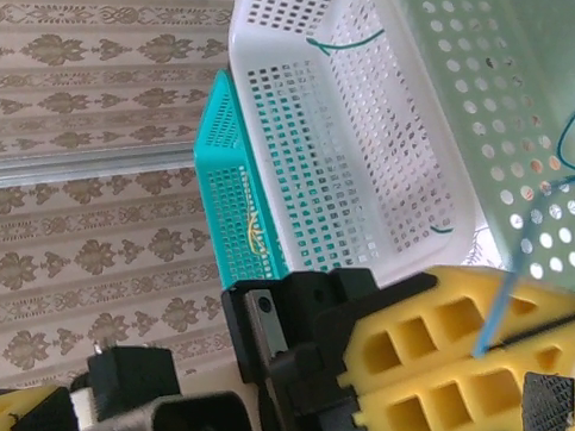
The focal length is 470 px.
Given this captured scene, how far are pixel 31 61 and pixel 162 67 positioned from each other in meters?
0.164

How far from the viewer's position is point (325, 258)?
1.567 ft

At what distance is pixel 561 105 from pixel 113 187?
0.820 m

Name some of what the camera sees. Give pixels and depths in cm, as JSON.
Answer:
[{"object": "white basket", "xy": [318, 144], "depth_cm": 51.7}, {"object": "teal basket", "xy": [225, 198], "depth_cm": 78.4}]

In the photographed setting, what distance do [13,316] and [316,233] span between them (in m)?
0.628

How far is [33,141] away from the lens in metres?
0.798

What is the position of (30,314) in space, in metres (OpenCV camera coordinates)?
(-0.456, 0.177, 0.825)

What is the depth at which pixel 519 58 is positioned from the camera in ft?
0.996

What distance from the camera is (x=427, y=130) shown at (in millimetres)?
260

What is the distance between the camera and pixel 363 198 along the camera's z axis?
50.1 centimetres

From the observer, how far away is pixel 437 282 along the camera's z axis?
0.414 feet

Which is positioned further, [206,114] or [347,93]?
[206,114]

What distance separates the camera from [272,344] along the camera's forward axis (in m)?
0.158

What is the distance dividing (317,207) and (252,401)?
1.160 ft

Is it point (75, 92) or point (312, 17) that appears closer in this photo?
point (312, 17)

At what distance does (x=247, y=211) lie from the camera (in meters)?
0.784

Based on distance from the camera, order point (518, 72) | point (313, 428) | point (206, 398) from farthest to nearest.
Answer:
point (518, 72), point (313, 428), point (206, 398)

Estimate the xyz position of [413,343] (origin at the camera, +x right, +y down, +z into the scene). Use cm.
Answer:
(3.5, 3.5, 12.7)
